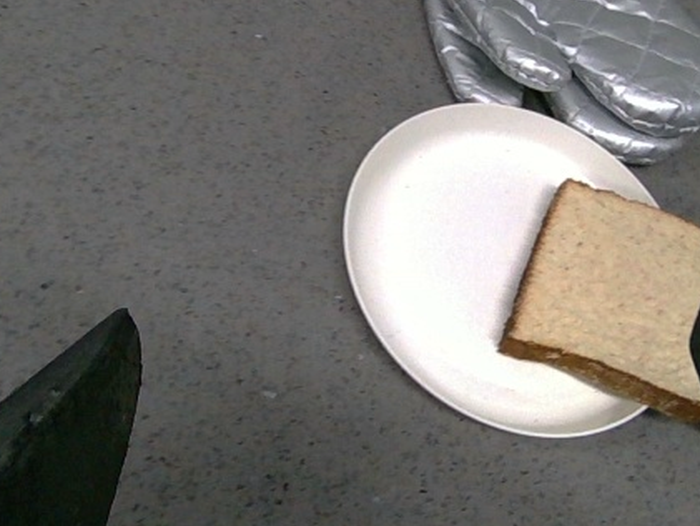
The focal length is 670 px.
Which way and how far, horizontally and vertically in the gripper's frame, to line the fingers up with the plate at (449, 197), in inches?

1.9 inches to the right, 4.5 inches down.

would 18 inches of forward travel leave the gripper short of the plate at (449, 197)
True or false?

False.

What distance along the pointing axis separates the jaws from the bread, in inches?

Approximately 7.7 inches.

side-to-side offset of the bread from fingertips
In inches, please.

5.1 inches to the right.

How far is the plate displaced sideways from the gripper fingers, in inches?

1.9 inches to the right.

